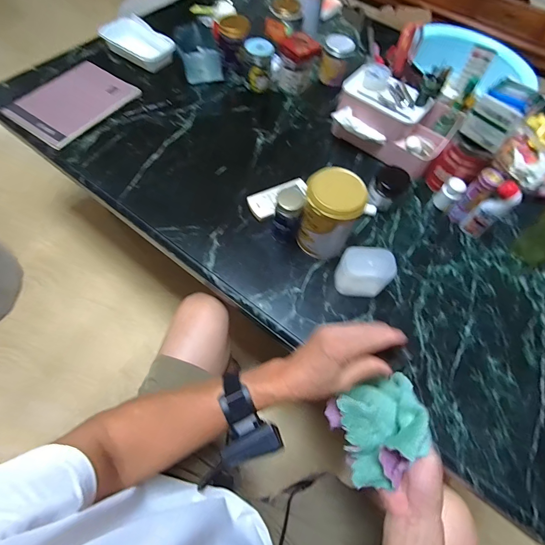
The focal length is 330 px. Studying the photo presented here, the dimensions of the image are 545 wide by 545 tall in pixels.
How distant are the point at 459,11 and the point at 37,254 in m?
2.542

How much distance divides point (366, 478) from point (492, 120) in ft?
1.979

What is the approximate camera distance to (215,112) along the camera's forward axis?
2.637 feet

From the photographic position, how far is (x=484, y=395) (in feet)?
1.768

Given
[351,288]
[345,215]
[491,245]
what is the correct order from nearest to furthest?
[345,215] → [351,288] → [491,245]

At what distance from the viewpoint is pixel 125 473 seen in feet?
1.148

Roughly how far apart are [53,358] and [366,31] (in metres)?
2.384

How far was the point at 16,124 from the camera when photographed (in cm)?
70.8

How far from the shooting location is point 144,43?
827 mm

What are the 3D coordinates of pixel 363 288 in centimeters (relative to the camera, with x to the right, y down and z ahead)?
(16.0, 2.8, 57.9)

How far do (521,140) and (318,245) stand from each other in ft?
1.868

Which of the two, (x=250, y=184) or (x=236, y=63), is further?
(x=236, y=63)

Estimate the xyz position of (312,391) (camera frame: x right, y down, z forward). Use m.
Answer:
(0.046, 0.139, 0.387)

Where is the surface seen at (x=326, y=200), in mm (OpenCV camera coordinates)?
(86, -115, 516)

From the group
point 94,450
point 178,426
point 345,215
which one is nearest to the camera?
point 94,450

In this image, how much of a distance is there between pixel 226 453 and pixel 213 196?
478mm

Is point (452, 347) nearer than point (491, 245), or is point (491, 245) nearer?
point (452, 347)

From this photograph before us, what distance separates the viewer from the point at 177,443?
0.378m

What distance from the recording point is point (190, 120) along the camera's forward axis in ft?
2.562

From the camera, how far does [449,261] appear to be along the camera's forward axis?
653 mm

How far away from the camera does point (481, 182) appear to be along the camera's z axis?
616 millimetres

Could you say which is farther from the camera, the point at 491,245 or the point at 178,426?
the point at 491,245

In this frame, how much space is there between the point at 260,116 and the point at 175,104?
215 millimetres
